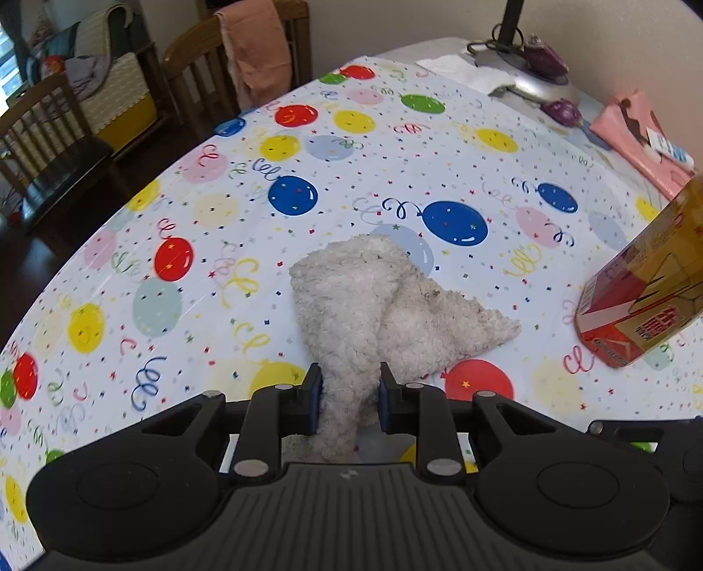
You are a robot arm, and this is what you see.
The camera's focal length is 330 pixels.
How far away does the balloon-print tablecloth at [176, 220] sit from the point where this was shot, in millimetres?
Estimated at 245 mm.
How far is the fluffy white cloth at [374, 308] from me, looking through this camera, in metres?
Maybe 0.139 m.
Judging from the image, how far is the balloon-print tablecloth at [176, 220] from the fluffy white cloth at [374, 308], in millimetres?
It comes to 199 mm.
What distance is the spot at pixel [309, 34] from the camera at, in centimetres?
Its depth is about 69.1 cm.
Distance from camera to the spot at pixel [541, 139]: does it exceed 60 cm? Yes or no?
no
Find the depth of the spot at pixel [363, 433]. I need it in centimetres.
I'd estimate 17.2 cm.
